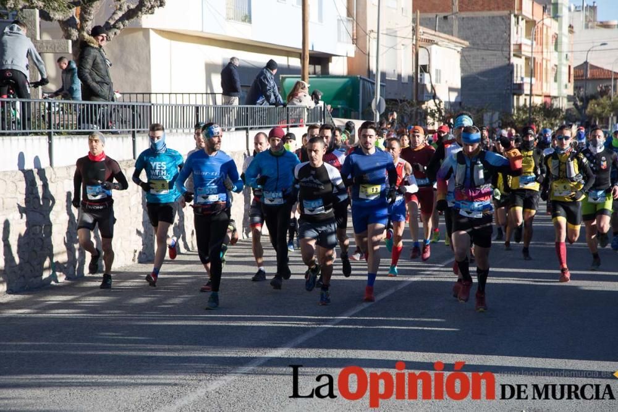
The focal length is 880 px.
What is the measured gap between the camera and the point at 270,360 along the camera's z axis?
7414mm

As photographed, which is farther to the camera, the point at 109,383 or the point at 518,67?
the point at 518,67

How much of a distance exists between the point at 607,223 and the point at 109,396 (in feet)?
29.4

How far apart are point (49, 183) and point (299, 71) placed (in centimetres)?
2507

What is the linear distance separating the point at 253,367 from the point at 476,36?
66.0 metres

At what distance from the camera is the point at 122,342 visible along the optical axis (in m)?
8.18

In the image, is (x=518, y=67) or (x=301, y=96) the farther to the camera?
(x=518, y=67)

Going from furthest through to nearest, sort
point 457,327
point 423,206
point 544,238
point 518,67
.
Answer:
point 518,67 → point 544,238 → point 423,206 → point 457,327

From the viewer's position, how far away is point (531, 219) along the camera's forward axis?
14266 millimetres

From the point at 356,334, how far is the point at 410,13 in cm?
4404

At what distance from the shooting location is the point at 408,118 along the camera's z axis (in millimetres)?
41188

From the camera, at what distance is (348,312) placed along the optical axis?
9.60m

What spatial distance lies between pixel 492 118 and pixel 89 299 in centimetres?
5085

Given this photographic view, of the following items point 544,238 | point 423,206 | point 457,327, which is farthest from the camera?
point 544,238

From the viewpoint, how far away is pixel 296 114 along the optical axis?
22734 millimetres

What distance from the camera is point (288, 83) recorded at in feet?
106

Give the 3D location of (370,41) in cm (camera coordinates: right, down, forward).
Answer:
(305, -816, 4347)

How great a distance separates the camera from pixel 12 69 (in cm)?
1291

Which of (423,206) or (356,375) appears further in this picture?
(423,206)

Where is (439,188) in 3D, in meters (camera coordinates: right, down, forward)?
(1.53, -0.20, 10.23)

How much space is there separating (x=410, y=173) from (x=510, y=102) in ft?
199

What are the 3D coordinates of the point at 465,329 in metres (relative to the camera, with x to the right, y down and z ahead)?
(1.55, 1.23, 8.72)

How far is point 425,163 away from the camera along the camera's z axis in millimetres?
14227
